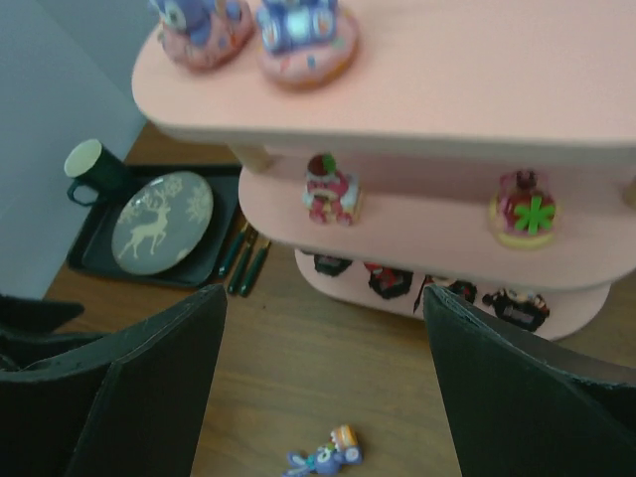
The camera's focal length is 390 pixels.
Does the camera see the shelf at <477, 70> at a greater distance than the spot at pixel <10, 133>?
nope
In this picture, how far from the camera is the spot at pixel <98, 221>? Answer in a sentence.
From the lens, the spot at pixel <98, 221> is about 785mm away.
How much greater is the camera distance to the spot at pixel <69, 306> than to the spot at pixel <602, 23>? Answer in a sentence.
Taking the spot at pixel <602, 23> as the reference, the spot at pixel <69, 306> is farther away by 283mm.
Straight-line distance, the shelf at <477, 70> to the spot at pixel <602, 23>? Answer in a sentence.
The spot at pixel <602, 23> lies at a distance from the shelf at <477, 70> of about 60mm.
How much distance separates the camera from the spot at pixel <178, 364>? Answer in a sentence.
In this image, the depth of the spot at pixel <178, 364> is roughly 104mm.
